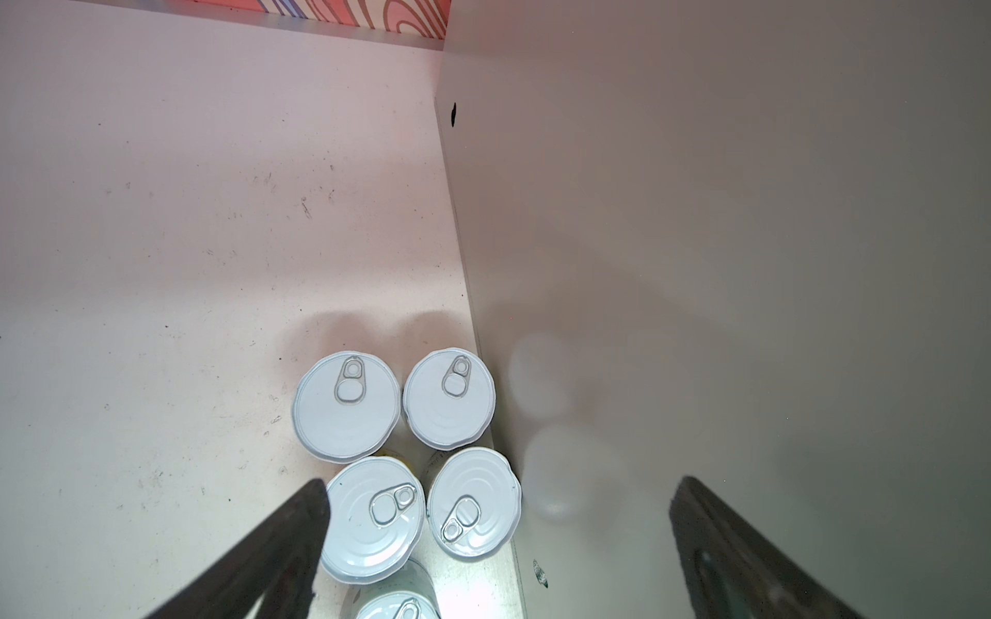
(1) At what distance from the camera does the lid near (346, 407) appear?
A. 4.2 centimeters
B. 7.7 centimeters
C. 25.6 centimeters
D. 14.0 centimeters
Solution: C
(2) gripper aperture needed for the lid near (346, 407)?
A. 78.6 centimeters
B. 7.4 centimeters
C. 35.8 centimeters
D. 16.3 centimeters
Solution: B
